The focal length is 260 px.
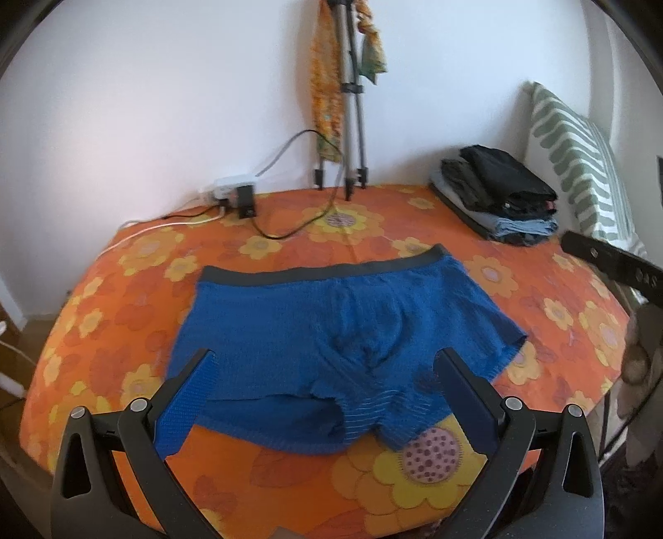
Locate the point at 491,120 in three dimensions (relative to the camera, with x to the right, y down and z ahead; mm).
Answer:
(467, -439, 511)

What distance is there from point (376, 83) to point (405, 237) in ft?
1.14

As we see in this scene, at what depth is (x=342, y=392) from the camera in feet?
0.68

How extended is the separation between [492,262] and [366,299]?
256mm

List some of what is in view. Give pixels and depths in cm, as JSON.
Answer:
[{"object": "orange flowered cover", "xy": [290, 469], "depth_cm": 16.3}]

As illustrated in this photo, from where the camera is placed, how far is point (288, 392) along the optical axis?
0.21 meters

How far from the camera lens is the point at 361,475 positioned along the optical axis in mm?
158

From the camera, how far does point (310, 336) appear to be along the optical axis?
0.26 meters

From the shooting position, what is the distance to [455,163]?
48.5cm

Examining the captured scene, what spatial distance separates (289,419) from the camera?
7.53 inches

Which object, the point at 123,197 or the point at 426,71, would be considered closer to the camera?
the point at 426,71

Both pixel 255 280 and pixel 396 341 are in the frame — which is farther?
pixel 255 280

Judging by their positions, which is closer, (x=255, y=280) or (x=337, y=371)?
(x=337, y=371)

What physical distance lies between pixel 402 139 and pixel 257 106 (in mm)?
349

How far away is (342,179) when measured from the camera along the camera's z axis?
1.957 ft

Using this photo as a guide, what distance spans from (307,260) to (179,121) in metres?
0.45

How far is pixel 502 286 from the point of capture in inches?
12.63

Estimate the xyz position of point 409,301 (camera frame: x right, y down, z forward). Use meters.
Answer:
(0.099, 0.031, 0.293)
